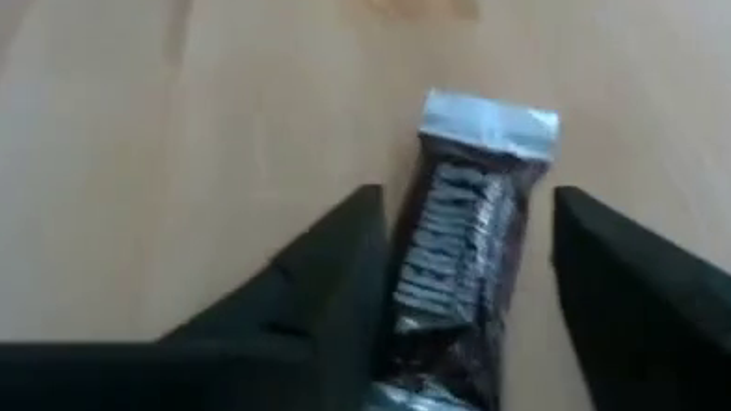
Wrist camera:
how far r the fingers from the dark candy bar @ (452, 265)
1.2 cm
